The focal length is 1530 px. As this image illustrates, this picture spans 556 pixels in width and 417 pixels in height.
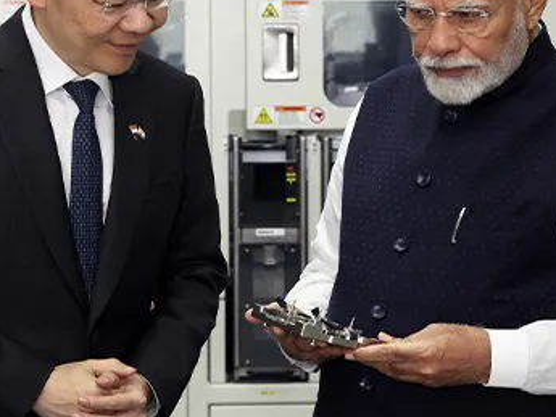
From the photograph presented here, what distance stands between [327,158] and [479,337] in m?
2.21

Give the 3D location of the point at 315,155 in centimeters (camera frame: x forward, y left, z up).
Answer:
(425, -10, 15)

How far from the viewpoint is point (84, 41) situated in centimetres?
218

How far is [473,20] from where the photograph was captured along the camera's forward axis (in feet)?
7.25

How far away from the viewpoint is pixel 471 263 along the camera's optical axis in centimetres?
221

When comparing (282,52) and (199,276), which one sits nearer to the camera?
(199,276)

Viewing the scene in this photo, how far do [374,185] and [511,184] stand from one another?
23 cm

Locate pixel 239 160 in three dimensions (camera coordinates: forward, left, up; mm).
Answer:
(4217, 107, 134)

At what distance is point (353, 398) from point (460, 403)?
0.17m

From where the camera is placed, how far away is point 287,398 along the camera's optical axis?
4223mm

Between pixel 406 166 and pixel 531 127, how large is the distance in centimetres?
20

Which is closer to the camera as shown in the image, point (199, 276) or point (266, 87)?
point (199, 276)

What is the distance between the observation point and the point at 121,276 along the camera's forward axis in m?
2.20

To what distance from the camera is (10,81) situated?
87.0 inches

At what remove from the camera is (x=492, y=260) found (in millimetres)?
2194

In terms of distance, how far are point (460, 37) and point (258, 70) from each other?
2.04 meters

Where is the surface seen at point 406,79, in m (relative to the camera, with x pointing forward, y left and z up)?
(2.45, -0.21, 0.21)

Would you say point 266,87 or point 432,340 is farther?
point 266,87

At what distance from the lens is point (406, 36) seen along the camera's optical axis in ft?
14.1

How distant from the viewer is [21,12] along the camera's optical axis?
7.59 feet

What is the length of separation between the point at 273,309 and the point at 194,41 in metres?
2.25
